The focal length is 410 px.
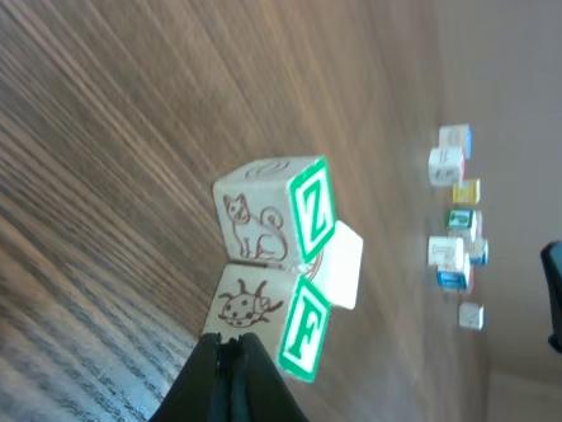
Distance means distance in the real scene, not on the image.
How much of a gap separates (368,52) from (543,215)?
22.23 inches

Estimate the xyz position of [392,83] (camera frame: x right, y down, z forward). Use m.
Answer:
(0.086, -0.100, 0.331)

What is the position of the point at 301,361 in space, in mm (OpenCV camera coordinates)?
(6, 48, 133)

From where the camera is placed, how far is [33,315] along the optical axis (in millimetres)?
87

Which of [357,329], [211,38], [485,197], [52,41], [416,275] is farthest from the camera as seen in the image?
[485,197]

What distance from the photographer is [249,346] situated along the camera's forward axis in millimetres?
83

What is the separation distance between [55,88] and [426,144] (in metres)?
0.40

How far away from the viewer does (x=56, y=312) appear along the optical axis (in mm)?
92

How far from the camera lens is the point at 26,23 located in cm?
8.4

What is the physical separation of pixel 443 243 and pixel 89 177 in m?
0.41

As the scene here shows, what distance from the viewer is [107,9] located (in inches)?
4.05

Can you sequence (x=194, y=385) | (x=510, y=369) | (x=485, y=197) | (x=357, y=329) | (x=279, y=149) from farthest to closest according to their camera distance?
1. (x=510, y=369)
2. (x=485, y=197)
3. (x=357, y=329)
4. (x=279, y=149)
5. (x=194, y=385)

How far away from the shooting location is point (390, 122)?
1.070 ft

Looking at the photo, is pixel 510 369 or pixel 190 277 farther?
pixel 510 369

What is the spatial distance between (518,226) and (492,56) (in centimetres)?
33.3

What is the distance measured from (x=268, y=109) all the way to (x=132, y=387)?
0.12 meters

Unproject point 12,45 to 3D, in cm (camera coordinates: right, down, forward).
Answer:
(-5.8, -3.6, 8.2)

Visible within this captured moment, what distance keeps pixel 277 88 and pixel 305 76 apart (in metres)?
0.03

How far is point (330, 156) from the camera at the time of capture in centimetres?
22.9

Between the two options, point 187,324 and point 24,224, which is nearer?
point 24,224

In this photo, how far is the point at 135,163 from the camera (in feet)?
0.37

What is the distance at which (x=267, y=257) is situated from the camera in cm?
14.0

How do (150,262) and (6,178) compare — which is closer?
(6,178)
